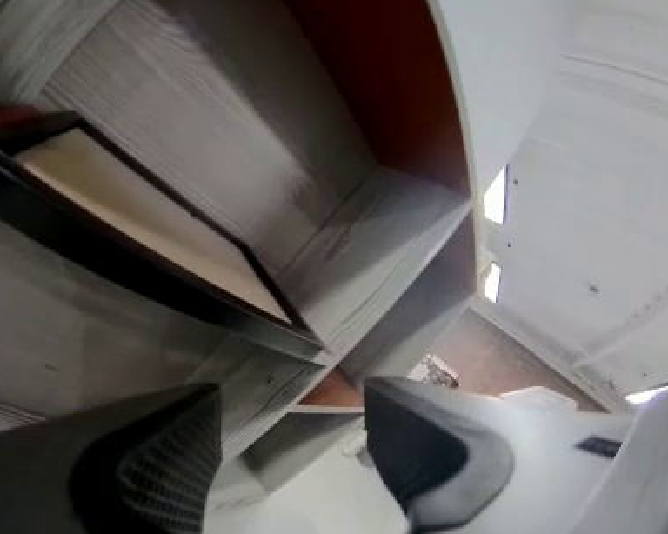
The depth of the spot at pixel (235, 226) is 24 centimetres.
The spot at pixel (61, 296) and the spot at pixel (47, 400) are 17 centimetres apart.
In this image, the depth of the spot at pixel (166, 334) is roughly 25 centimetres.
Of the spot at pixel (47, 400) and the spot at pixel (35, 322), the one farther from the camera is the spot at pixel (47, 400).
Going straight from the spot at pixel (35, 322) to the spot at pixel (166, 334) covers 14 centimetres.
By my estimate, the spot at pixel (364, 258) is 28 centimetres from the camera.
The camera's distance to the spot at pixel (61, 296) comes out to 15 centimetres.
